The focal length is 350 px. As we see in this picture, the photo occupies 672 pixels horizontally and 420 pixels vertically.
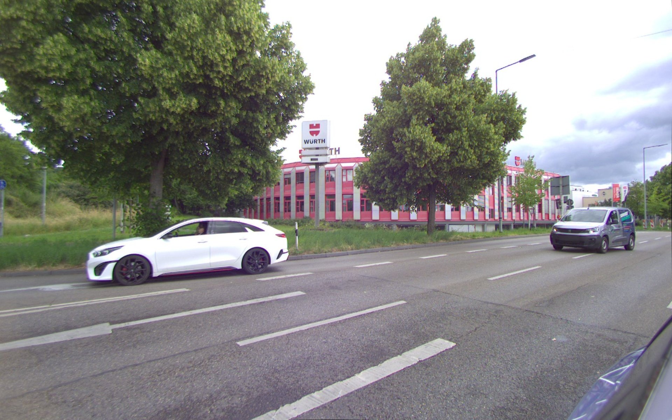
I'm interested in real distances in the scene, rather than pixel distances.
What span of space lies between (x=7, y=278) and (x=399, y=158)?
16.2 m

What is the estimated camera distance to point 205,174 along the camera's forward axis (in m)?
13.5

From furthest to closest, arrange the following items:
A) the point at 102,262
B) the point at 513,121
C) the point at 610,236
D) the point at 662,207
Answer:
the point at 662,207 → the point at 513,121 → the point at 610,236 → the point at 102,262

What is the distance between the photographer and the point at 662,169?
5830cm

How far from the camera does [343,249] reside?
44.2 feet

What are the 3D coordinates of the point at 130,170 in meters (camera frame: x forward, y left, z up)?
(12.05, 6.97, 1.17)

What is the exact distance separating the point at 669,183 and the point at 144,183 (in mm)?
74696

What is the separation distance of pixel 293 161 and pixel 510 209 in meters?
28.9

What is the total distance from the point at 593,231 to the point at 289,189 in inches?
1362

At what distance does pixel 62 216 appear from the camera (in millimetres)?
25244

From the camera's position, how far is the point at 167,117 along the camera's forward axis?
9395 millimetres

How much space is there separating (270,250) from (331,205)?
111 feet

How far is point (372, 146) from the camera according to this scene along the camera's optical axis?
876 inches

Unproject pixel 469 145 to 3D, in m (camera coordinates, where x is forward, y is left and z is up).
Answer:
(16.90, -6.73, 2.84)

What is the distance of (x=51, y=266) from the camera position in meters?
9.42

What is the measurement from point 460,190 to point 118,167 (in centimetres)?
1647

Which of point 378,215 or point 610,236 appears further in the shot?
point 378,215

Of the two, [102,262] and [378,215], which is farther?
[378,215]

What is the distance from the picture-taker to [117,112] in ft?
34.4

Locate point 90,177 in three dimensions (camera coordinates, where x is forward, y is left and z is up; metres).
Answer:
(11.60, 8.05, 0.90)

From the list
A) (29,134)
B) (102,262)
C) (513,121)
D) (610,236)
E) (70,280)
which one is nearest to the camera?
(102,262)

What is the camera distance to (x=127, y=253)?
7.27 metres

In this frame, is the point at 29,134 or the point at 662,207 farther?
the point at 662,207
